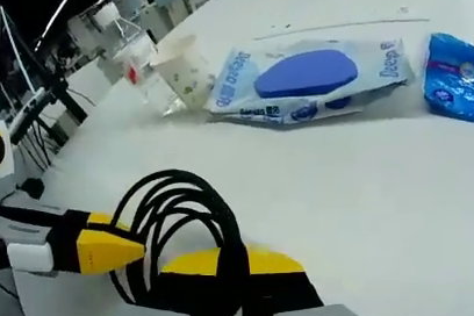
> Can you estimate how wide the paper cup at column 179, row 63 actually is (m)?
0.052
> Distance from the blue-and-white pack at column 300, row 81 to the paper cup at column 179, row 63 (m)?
0.130
